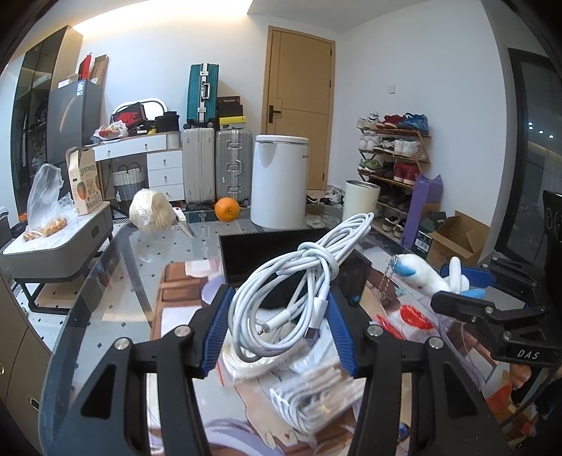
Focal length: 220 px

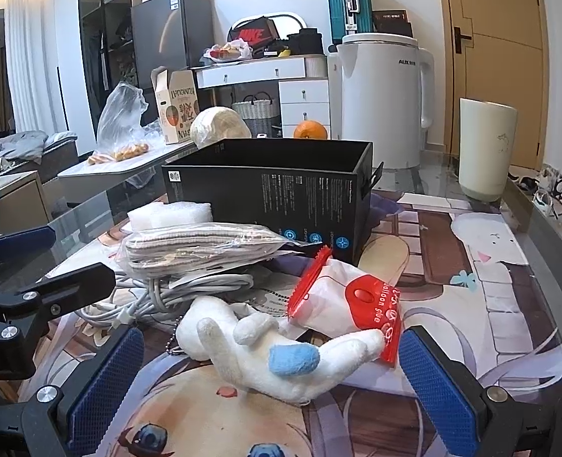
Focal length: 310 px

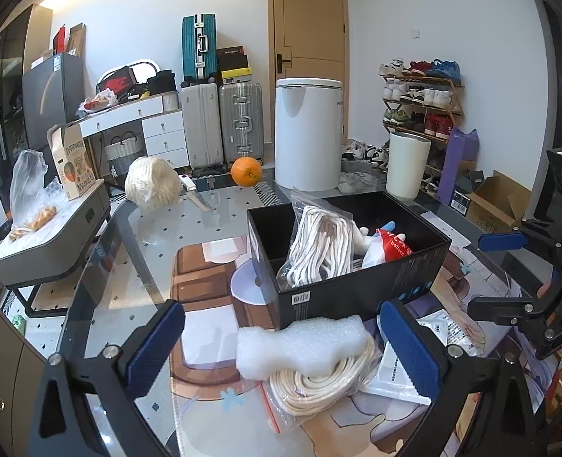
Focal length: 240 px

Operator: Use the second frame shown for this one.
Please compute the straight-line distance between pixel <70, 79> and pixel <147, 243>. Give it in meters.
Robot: Approx. 3.6 m.
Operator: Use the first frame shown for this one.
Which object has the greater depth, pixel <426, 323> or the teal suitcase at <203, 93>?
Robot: The teal suitcase at <203, 93>.
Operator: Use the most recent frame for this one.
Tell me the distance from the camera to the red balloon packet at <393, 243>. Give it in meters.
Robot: Approx. 0.2 m.
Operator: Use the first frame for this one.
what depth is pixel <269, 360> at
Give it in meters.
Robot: Approx. 0.2 m.
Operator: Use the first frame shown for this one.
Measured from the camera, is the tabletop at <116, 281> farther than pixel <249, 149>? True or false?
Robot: False.
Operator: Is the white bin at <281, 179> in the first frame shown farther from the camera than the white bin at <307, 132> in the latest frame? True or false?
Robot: True.
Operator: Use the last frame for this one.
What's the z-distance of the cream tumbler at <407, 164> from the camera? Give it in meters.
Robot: Approx. 0.4 m.
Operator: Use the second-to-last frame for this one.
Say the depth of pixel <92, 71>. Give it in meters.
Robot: Approx. 2.4 m.
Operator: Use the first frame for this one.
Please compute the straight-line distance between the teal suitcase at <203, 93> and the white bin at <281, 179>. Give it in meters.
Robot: Approx. 1.7 m.
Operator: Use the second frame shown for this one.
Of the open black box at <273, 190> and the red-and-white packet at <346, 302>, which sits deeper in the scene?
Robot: The open black box.
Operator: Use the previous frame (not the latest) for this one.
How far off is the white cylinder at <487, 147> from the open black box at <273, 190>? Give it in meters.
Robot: Approx. 0.3 m.
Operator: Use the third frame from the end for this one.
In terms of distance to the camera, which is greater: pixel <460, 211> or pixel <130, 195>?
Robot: Pixel <130, 195>.
